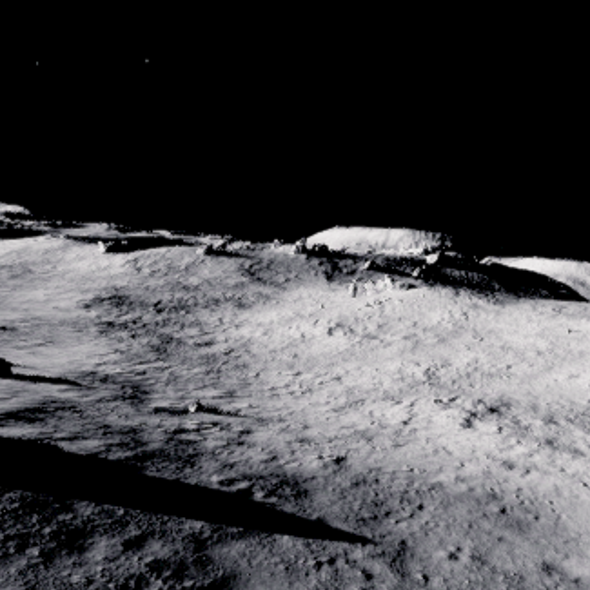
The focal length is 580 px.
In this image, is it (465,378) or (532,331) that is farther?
(532,331)

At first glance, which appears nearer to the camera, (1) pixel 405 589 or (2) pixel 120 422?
(1) pixel 405 589

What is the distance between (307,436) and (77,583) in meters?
13.6

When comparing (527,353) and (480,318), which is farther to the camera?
(480,318)

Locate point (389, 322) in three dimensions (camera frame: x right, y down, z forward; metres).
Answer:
(10.05, 3.20, 60.76)

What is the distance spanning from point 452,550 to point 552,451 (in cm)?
1124

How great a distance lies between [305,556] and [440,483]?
7.10 m

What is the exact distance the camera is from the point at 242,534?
1104cm

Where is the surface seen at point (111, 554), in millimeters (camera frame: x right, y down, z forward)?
(-2978, 4288, 9340)

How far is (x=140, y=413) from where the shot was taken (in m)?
22.4

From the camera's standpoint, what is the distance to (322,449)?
19213 mm

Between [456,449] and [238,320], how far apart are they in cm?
5068

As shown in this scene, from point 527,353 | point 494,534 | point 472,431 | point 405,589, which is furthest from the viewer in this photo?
point 527,353

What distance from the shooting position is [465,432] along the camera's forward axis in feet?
79.3

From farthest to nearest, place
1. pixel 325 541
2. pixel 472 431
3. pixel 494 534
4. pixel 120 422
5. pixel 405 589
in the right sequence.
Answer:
1. pixel 472 431
2. pixel 120 422
3. pixel 494 534
4. pixel 325 541
5. pixel 405 589

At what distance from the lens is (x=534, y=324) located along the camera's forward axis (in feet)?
175

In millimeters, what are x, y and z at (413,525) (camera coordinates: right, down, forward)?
(2719, 5340, 12898)

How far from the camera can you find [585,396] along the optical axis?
30.9 metres

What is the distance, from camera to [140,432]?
18697 mm

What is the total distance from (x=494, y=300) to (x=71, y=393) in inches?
2044

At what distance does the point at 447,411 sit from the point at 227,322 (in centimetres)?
4193

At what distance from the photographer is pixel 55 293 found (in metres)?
81.2

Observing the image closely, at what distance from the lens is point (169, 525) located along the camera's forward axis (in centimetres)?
1092
